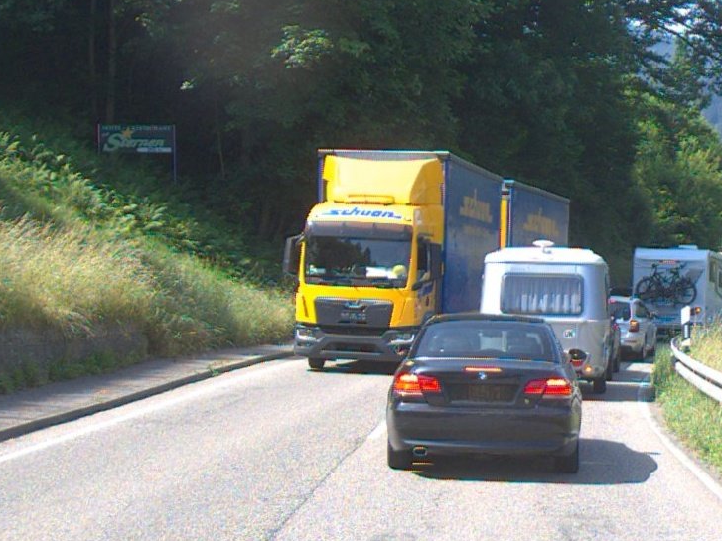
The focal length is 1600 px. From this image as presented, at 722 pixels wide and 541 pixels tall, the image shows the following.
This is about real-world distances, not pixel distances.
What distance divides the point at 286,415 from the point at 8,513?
8.93m

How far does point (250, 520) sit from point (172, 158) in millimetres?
39887

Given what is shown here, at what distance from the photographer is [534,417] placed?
1346cm

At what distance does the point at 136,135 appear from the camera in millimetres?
45863

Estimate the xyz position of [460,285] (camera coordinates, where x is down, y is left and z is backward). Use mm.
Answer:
(282, -2020, -32616)

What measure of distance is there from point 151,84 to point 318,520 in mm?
46576

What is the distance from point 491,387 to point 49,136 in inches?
1240

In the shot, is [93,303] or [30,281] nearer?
[30,281]

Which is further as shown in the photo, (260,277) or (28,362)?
(260,277)

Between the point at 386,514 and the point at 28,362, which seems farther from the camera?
the point at 28,362

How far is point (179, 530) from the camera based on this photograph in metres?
10.5

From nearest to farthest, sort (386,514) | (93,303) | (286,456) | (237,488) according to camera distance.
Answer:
1. (386,514)
2. (237,488)
3. (286,456)
4. (93,303)

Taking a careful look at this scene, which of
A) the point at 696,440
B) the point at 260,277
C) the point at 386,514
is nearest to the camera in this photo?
the point at 386,514

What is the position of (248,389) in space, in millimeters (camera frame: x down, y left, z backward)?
(1726, 1691, -24524)

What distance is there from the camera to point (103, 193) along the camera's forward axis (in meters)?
41.8

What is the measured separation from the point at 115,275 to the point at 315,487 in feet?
50.9

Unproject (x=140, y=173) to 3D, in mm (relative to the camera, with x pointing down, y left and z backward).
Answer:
(-2507, 5934, -44392)

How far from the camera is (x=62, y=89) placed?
4850 centimetres

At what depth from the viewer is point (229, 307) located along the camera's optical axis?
35.4m

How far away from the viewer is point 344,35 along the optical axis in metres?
41.6

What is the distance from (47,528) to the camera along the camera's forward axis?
10584mm

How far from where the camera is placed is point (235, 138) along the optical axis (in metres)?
46.8

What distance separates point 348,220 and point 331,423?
37.1 ft
